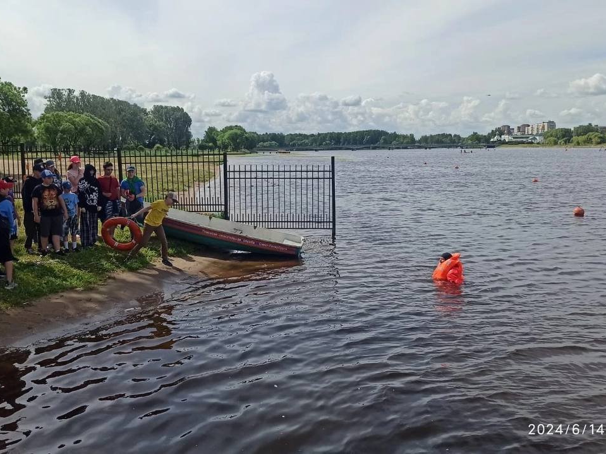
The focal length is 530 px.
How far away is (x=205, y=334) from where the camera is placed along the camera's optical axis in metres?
8.71

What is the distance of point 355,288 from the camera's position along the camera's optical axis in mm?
11965

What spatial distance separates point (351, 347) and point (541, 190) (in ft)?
111

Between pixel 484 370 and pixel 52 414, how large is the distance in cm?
569

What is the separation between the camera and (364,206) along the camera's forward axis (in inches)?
1142

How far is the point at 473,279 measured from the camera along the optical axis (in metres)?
13.0

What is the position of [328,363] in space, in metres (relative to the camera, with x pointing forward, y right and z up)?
(7.80, 0.36, -1.98)

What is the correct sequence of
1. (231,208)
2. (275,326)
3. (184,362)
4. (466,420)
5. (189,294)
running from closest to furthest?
(466,420) → (184,362) → (275,326) → (189,294) → (231,208)

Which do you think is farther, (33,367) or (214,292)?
(214,292)

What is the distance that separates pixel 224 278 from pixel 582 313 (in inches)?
290

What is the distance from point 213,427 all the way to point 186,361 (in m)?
1.88

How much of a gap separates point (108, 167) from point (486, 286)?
9.19m

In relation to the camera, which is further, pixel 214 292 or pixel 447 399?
pixel 214 292

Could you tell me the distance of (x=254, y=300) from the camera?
10.8m

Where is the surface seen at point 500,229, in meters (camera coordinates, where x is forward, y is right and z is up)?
(20.81, 7.45, -0.10)

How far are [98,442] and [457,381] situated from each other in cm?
460

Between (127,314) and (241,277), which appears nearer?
(127,314)

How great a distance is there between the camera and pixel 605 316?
33.8ft

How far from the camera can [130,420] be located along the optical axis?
19.4ft

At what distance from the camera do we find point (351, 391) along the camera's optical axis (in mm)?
6940

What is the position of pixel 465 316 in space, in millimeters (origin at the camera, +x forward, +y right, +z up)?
(10158, 3006, -1657)

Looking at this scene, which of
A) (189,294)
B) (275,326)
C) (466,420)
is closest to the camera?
(466,420)

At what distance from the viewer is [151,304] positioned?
10208 mm
